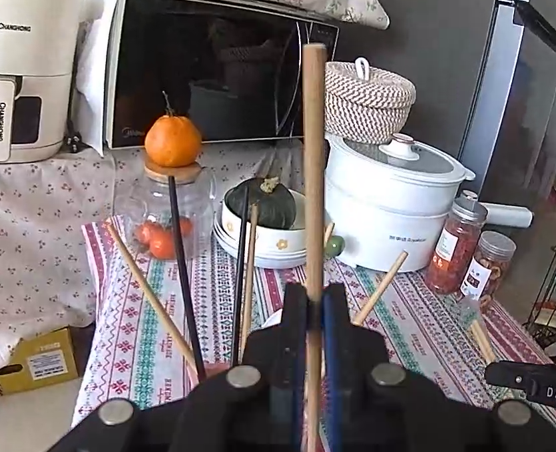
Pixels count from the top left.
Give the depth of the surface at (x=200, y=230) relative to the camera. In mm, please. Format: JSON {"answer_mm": 638}
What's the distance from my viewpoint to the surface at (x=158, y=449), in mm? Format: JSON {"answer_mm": 68}
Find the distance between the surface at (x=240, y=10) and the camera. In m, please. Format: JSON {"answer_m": 0.605}
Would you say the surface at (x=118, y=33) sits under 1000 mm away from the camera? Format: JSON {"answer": true}
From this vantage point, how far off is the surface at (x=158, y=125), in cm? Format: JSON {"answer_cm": 52.4}
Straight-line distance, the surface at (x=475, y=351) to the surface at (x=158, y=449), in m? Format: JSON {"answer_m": 0.523}
